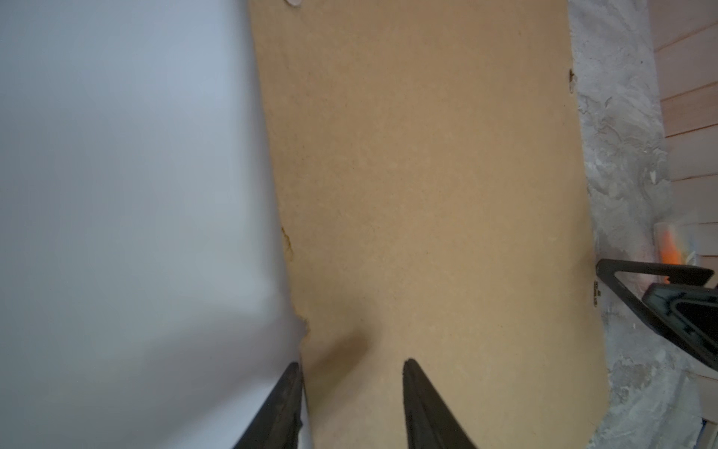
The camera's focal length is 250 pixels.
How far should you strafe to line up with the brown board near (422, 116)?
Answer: 1.6 in to the right
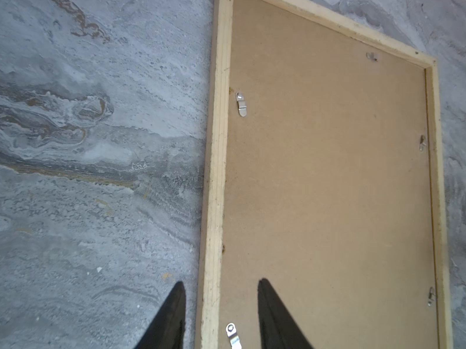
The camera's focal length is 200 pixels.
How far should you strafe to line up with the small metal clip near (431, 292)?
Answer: 11.1 in to the right
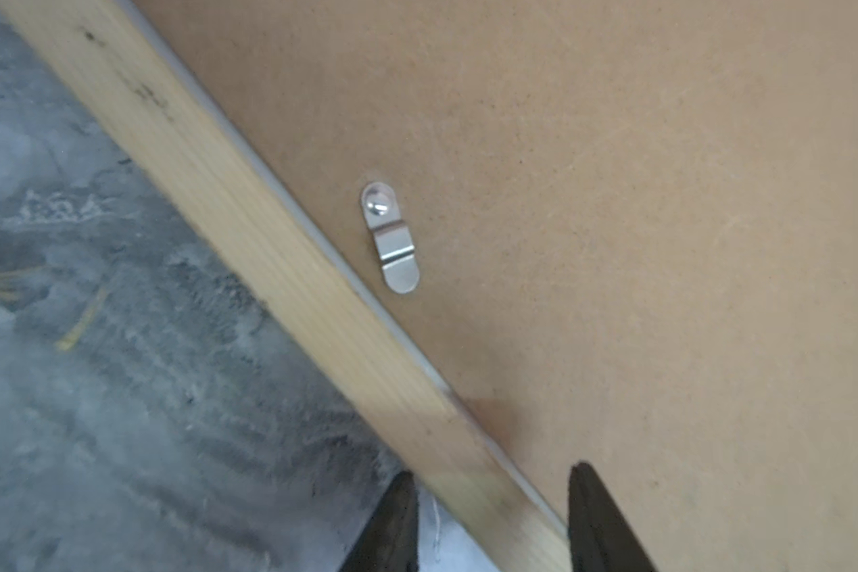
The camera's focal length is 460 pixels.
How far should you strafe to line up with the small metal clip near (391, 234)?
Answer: 0.9 in to the left
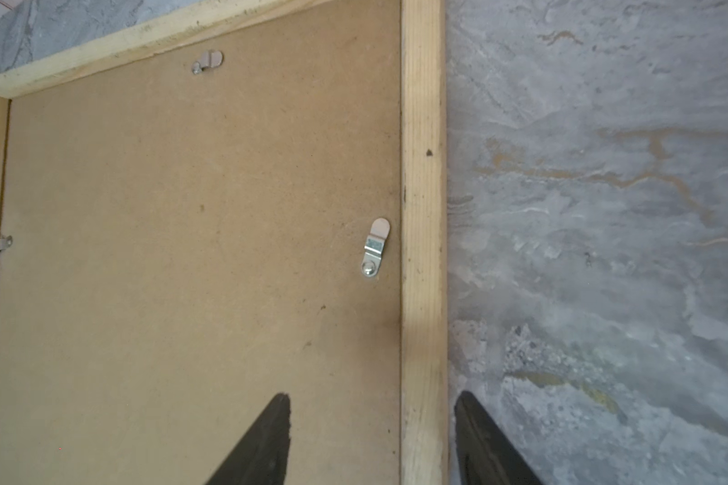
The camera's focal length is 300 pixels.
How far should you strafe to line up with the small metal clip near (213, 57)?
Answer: 3.4 in to the left
